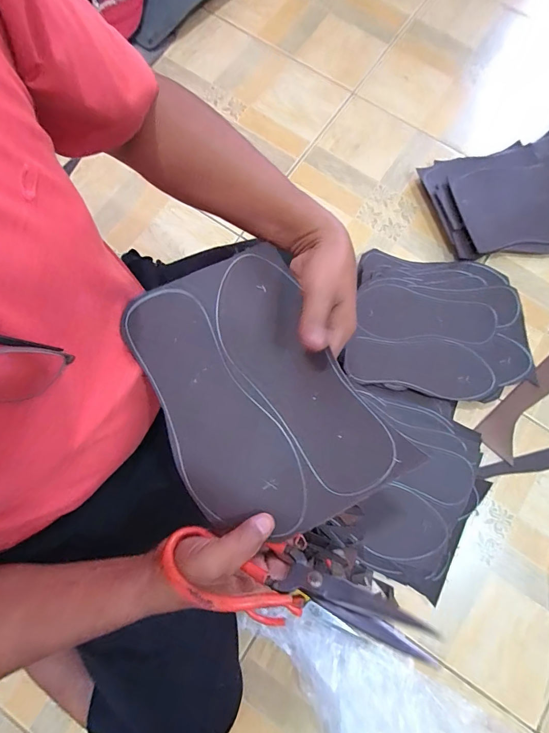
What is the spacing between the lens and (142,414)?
0.363m

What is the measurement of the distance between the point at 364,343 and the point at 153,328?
0.371 m

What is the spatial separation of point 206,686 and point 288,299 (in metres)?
0.477

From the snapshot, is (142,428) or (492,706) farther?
(492,706)

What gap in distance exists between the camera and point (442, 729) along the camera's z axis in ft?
1.701

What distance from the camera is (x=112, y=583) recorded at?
0.301 metres

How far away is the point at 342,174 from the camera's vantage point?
72.8 cm

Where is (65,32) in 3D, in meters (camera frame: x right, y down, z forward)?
(-0.131, -0.209, 0.234)

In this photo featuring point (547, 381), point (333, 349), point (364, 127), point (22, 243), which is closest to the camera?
point (22, 243)

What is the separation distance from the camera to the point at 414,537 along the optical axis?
507 mm

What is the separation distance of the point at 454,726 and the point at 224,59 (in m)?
1.240

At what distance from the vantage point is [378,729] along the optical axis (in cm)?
47.1

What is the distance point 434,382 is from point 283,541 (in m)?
0.405

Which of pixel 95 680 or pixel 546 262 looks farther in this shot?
pixel 546 262

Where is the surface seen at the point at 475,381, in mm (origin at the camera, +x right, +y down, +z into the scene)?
(324, 25, 602)

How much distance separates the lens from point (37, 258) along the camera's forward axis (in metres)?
0.224

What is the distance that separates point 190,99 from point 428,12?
83.9cm

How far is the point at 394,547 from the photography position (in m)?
0.506

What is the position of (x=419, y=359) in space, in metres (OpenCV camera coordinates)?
(0.238, -0.011, 0.613)

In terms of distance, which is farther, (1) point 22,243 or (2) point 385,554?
(2) point 385,554

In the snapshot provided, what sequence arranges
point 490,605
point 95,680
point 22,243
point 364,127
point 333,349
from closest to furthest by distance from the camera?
point 22,243
point 333,349
point 95,680
point 490,605
point 364,127

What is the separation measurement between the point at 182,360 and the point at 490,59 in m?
0.948

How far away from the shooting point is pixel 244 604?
26.8cm
